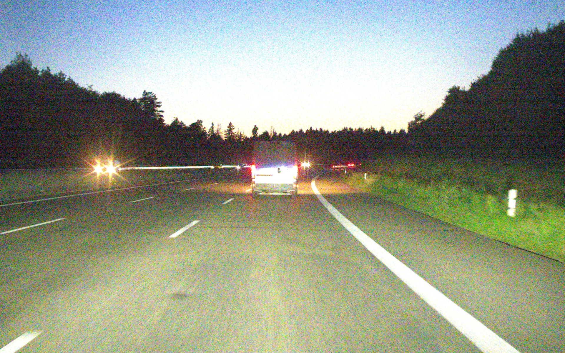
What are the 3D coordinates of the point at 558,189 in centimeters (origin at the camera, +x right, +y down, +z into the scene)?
(825, 49, 2995)

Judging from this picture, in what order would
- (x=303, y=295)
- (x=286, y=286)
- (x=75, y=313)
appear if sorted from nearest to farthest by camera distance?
(x=75, y=313) → (x=303, y=295) → (x=286, y=286)

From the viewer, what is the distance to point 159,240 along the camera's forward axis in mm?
19999

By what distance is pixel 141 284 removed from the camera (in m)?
12.9

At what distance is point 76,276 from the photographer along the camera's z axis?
44.9 feet

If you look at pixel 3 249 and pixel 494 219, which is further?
pixel 494 219

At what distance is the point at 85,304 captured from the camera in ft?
36.2

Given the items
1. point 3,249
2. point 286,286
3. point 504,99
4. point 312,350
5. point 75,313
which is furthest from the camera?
point 504,99

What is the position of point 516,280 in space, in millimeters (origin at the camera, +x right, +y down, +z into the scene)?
(3281, 1484, 14055)

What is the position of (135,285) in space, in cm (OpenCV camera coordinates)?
(-184, 142, 1281)

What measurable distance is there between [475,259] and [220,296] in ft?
21.5

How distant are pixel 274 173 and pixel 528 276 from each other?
27959 millimetres

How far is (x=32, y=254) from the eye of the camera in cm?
1661

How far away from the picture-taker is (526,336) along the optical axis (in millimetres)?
9280

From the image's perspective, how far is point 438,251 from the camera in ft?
60.8

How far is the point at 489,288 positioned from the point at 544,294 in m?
0.78

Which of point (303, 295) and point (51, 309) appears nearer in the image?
point (51, 309)

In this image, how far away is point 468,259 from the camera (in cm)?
1701

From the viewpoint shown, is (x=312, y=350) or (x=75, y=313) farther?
(x=75, y=313)

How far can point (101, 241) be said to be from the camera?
19690mm

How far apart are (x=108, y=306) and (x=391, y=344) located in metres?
3.55

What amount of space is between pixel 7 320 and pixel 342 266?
681 cm

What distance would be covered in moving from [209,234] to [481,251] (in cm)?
635
